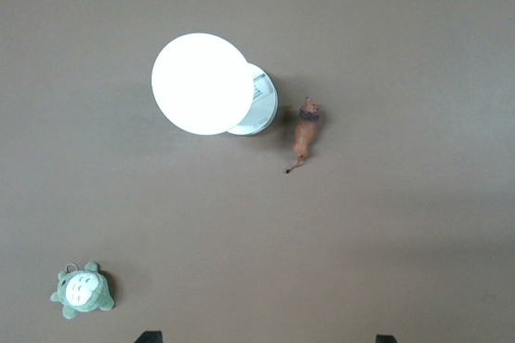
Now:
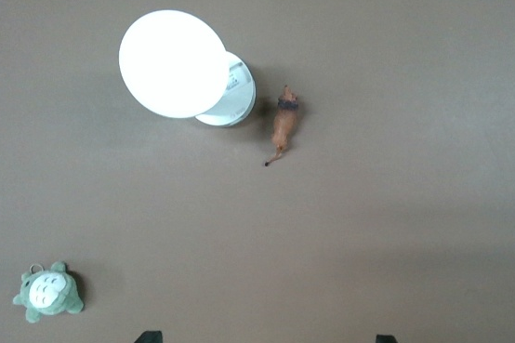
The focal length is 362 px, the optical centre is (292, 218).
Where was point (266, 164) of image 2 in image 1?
[287, 172]
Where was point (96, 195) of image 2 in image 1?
[126, 200]
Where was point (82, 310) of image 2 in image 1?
[113, 308]
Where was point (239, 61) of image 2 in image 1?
[262, 73]
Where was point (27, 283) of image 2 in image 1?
[63, 282]
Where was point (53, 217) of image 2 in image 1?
[86, 221]
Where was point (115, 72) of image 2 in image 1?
[144, 83]
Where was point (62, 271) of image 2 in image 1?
[95, 271]
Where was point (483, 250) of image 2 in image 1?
[501, 256]
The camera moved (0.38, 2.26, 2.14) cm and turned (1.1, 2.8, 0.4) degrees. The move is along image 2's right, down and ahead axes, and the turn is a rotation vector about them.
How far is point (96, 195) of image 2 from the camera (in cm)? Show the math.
In image 1: (126, 200)
Lens distortion: small
Corrected for the turn = (126, 200) rotated by (-1.1, -2.8, -0.4) degrees = (104, 208)
Shift in y = 208 - 195 = 13 px
Pixels from centre = 208 - 218 = -10 px
Depth = (focal length * move down - pixels from centre * move ahead) / shift = (362 * 2.26 - (-10) * 2.14) / 13 = (818.12 - (-21.4)) / 13 = 839.52 / 13 = 64.6 cm
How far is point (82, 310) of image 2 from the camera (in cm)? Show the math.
In image 1: (113, 308)
Lens distortion: small
Corrected for the turn = (113, 308) rotated by (-1.1, -2.8, -0.4) degrees = (90, 319)
Shift in y = 319 - 310 = 9 px, too small to triangulate
Depth ~ 68.4 cm
